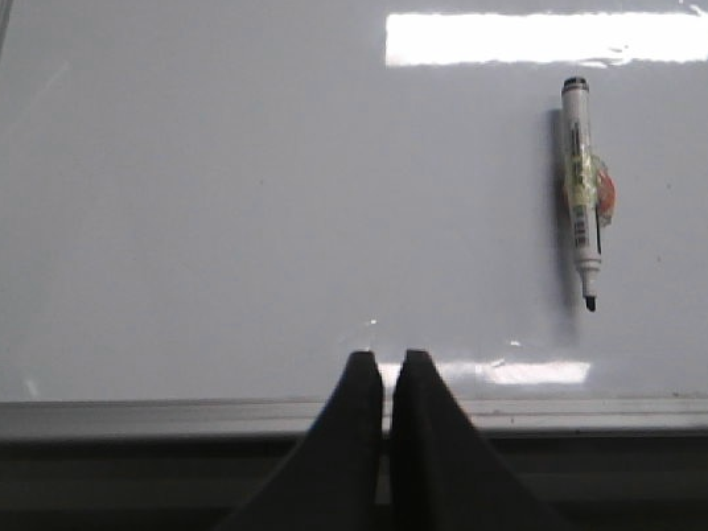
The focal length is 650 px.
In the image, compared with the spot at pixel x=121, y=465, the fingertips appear higher.
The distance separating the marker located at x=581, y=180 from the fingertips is 10.4 inches.
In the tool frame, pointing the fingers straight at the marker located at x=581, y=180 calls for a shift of 4.2 inches right and 1.4 inches down.
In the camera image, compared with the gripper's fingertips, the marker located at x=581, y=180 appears higher.
